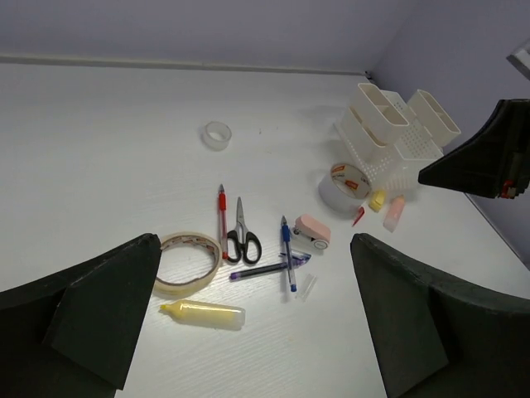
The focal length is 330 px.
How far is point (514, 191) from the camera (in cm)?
32.8
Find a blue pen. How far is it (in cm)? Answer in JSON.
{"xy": [287, 253], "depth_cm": 47.8}
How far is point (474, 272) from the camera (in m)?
0.617
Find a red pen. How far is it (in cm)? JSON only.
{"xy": [222, 217], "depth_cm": 48.0}
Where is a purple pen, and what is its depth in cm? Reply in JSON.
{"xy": [263, 270], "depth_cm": 45.4}
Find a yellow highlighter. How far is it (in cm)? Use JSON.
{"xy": [204, 313], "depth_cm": 38.6}
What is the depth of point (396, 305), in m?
0.100
